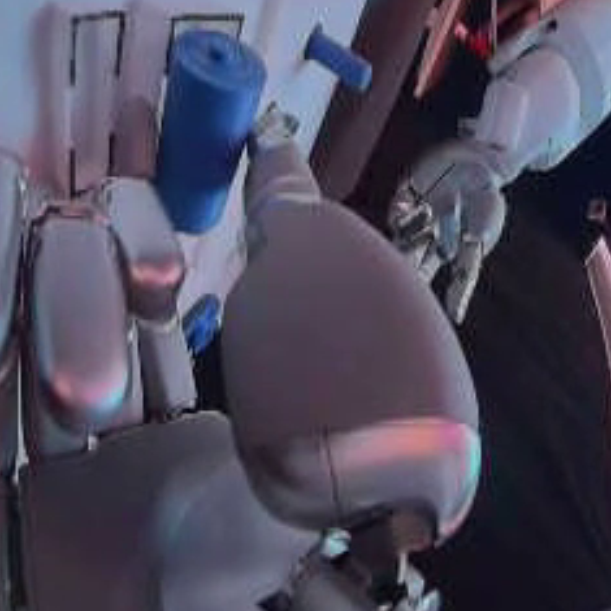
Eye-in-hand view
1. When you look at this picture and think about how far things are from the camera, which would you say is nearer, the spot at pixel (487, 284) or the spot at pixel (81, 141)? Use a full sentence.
Comparing how far the spot at pixel (487, 284) and the spot at pixel (81, 141) are from the camera, the nearer is the spot at pixel (81, 141).
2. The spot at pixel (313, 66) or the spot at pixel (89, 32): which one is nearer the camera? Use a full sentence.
Looking at the spot at pixel (313, 66) and the spot at pixel (89, 32), what sits nearer the lens is the spot at pixel (89, 32).
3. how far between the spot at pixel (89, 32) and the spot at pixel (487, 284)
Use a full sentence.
Going straight from the spot at pixel (89, 32) to the spot at pixel (487, 284) covers 1.695 m.
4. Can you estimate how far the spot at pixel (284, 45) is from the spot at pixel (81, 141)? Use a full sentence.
A string stretched from the spot at pixel (81, 141) to the spot at pixel (284, 45) would measure 0.134 m.
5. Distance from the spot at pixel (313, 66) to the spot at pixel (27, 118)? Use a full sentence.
Going straight from the spot at pixel (27, 118) to the spot at pixel (313, 66) covers 0.204 m.
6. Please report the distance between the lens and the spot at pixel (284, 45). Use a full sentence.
The depth at the spot at pixel (284, 45) is 0.182 m.
